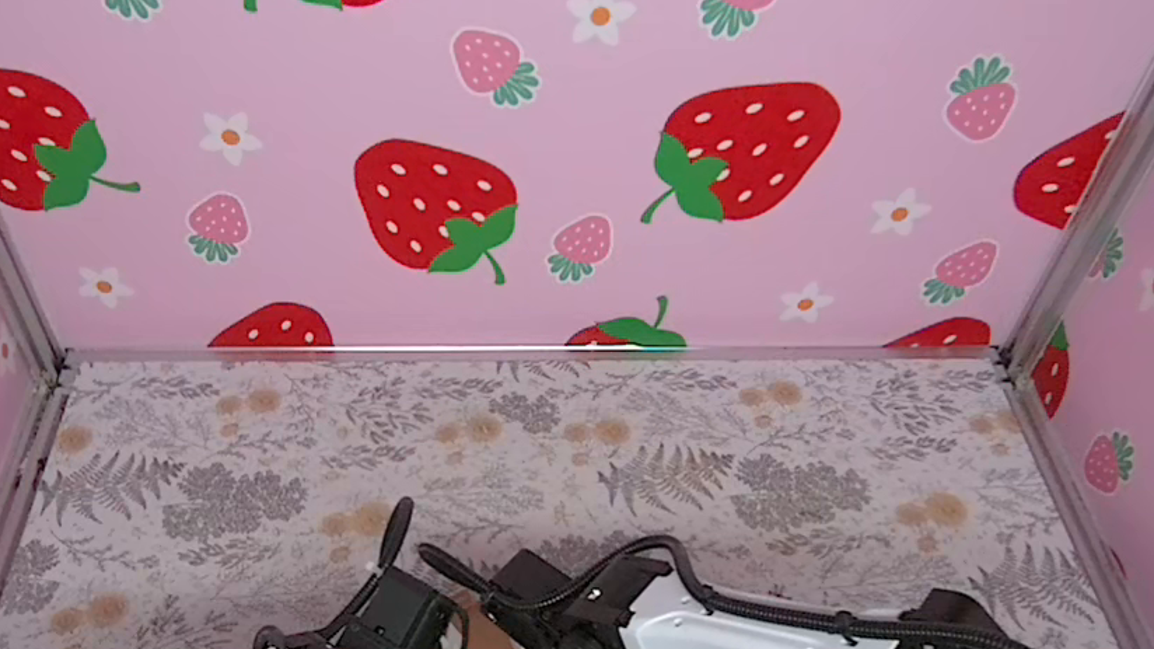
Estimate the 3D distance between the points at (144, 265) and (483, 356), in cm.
40.2
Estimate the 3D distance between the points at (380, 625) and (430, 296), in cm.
54.7
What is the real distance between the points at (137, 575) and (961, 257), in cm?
97.4
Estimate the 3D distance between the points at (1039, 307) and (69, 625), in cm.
113.1
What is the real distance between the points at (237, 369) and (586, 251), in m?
0.436
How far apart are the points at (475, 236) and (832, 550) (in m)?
0.511
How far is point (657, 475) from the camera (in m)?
1.124
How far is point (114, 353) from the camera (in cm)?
124.8
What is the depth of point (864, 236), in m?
1.150
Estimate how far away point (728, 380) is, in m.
1.215
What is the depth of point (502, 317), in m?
1.227
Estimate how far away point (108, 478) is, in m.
1.118
